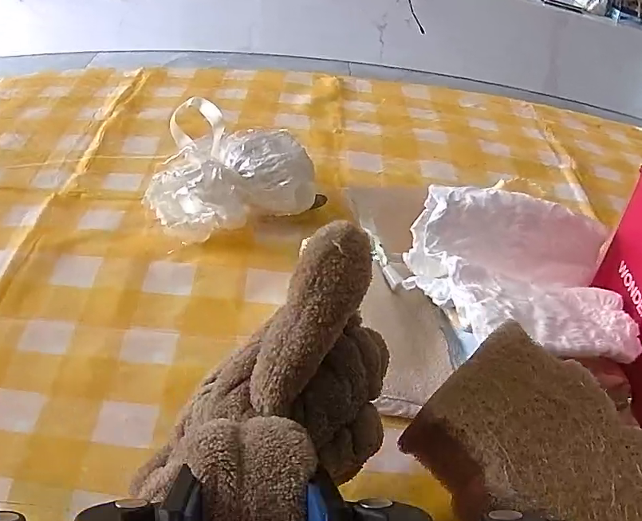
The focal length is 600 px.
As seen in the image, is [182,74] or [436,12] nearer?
[182,74]

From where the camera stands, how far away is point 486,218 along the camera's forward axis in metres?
0.34

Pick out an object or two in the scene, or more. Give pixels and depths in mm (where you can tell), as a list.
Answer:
- brown knotted plush toy (297, 380): 154 mm
- yellow checked tablecloth (17, 300): 345 mm
- knotted clear plastic bag (233, 181)

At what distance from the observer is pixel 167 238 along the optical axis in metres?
0.40

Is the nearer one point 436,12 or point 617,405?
point 617,405

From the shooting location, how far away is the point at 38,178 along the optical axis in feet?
1.48

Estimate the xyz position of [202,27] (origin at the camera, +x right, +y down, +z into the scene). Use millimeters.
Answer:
(-342, -718, 1700)

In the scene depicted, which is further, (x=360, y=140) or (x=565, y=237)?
(x=360, y=140)

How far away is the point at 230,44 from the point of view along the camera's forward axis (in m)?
1.74

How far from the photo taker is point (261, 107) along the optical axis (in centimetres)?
56.9

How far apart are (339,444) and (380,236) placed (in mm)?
259

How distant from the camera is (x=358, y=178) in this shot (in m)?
0.49

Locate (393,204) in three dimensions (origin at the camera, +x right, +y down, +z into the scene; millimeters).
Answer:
(55, -43, 452)

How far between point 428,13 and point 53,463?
172.0cm

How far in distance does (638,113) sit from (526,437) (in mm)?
2061

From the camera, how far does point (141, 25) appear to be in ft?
5.51

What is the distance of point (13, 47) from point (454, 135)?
1.67 m

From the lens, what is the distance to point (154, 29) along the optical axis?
168.9 cm
